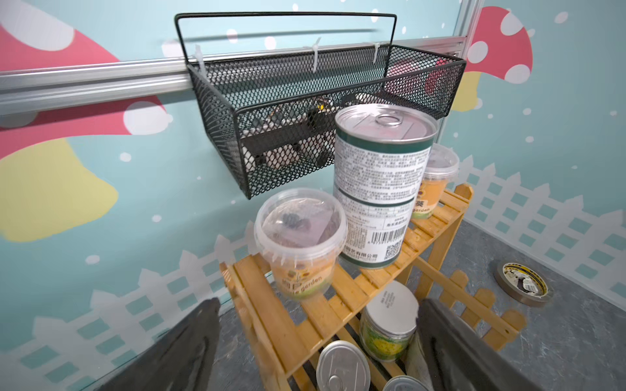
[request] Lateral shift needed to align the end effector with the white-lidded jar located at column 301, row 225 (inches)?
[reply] It's 0.4 in left.
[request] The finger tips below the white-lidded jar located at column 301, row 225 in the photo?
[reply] Yes.
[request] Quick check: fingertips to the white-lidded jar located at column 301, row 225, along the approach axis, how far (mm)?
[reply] Around 68 mm to go.
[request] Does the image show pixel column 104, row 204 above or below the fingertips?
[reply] Pixel column 104, row 204 appears above the fingertips in the image.
